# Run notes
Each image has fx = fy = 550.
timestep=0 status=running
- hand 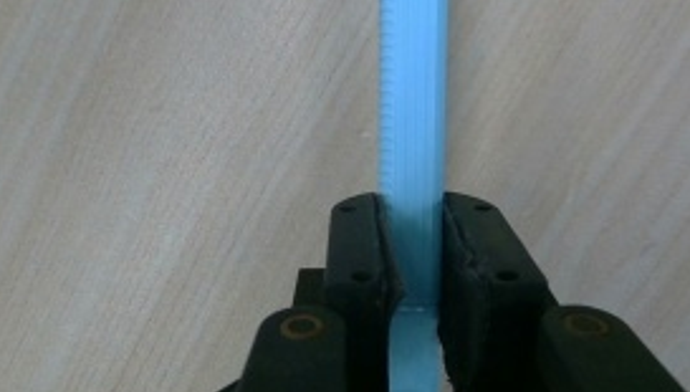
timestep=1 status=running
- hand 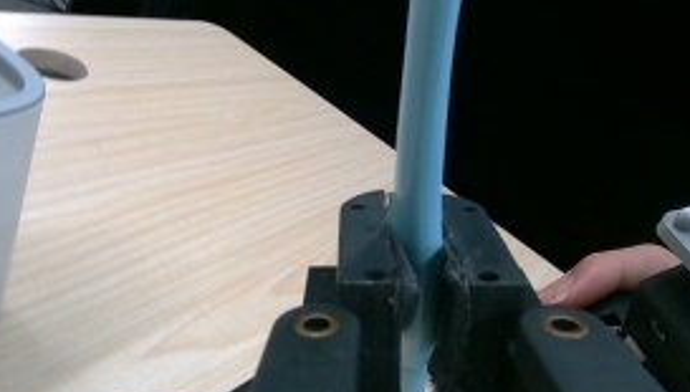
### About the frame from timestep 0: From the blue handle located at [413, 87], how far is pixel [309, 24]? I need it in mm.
47 millimeters

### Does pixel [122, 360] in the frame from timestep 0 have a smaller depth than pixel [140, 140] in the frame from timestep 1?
yep

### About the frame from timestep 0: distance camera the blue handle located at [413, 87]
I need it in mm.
86 millimeters

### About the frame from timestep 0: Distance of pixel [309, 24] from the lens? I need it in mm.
124 millimeters

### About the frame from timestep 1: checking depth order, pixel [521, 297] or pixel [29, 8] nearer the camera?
pixel [521, 297]

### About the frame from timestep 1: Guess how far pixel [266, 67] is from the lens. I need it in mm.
603 millimeters

